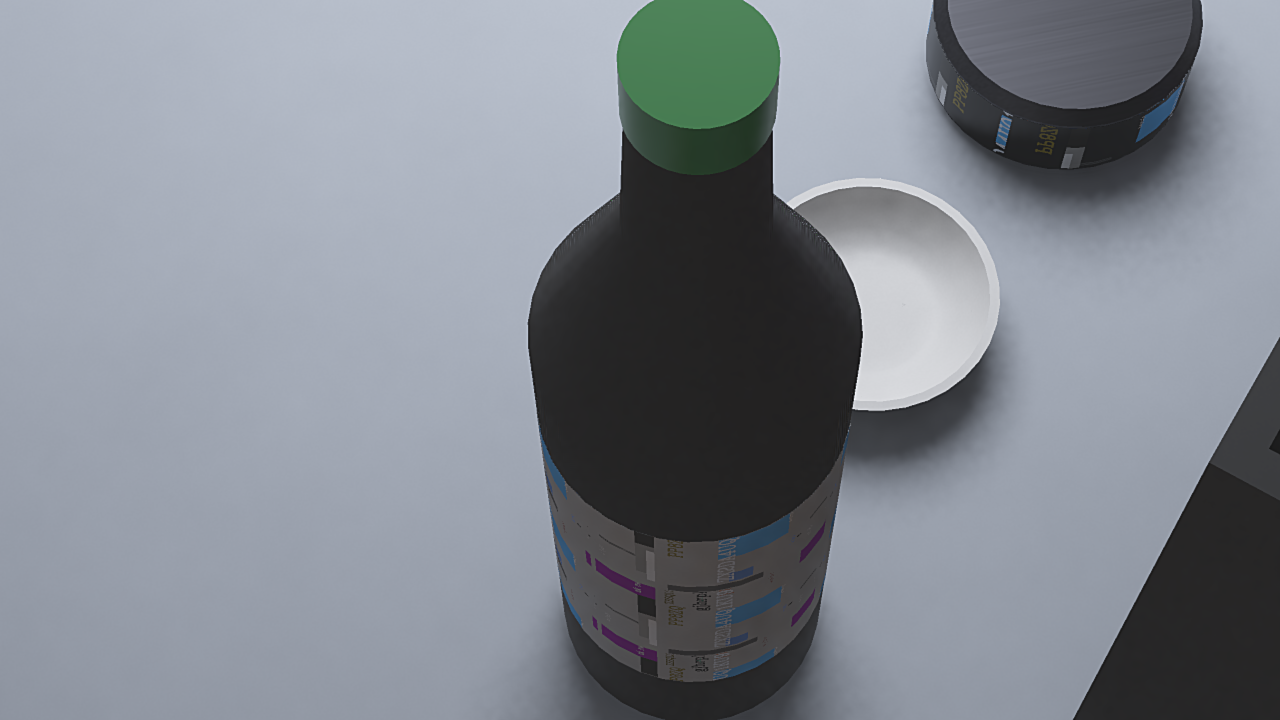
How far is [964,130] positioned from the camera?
77.0cm

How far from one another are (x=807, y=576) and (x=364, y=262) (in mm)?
209

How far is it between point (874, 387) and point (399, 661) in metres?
0.166

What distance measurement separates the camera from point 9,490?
28.67 inches

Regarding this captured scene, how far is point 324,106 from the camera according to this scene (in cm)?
78.3

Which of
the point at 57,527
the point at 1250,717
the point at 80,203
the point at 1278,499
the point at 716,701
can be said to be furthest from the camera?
the point at 80,203

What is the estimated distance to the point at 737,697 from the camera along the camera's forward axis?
679 mm

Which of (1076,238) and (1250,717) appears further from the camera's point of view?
(1076,238)

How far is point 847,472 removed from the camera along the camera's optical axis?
72.6 cm

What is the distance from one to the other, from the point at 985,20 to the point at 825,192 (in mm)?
75

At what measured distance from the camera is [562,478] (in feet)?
1.859

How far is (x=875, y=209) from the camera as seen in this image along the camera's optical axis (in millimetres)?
751

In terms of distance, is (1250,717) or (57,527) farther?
(57,527)

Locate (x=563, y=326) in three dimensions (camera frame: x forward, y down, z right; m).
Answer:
(0.522, -0.007, -0.017)

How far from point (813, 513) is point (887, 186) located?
19.5cm

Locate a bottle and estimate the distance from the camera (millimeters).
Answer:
(694, 383), 505 millimeters

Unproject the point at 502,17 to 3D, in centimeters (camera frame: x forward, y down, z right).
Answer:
(79.7, -11.4, -4.6)

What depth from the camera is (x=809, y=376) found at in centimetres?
51.9
